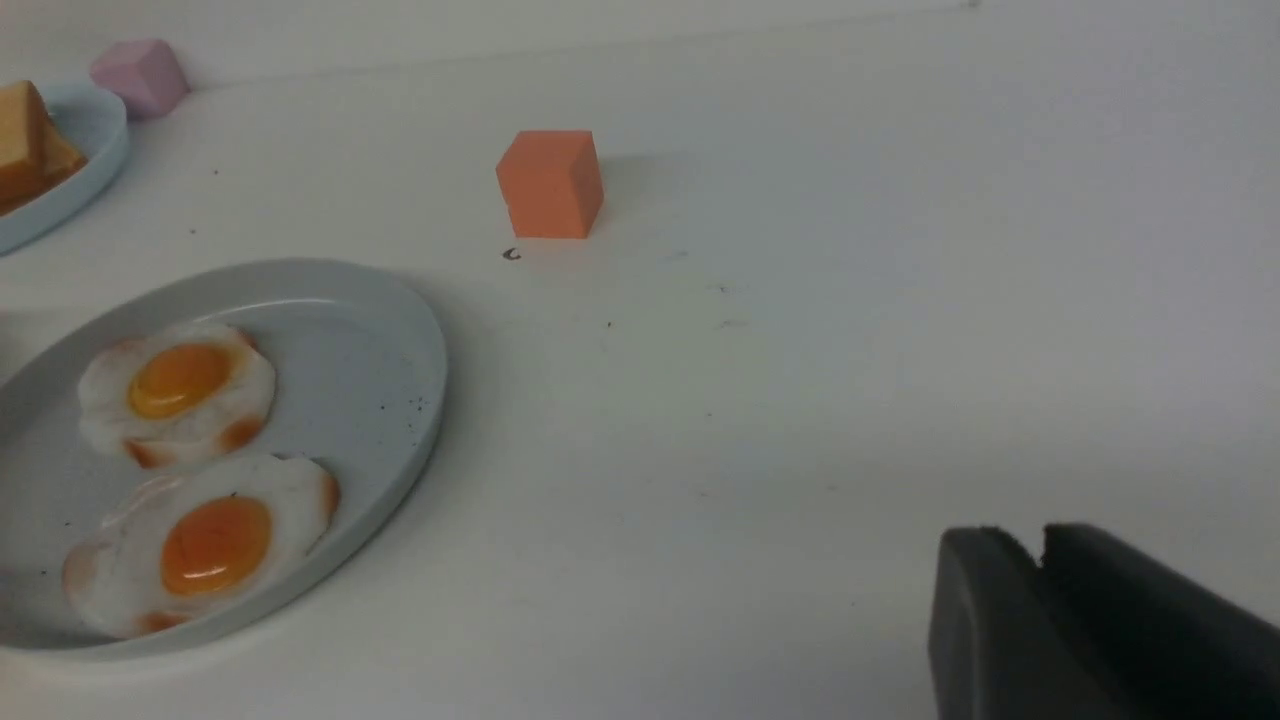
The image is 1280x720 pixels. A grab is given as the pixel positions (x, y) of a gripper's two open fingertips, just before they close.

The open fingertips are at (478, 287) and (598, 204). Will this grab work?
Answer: No

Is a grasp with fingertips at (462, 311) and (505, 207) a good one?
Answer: No

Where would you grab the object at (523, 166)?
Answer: [[529, 249], [606, 160]]

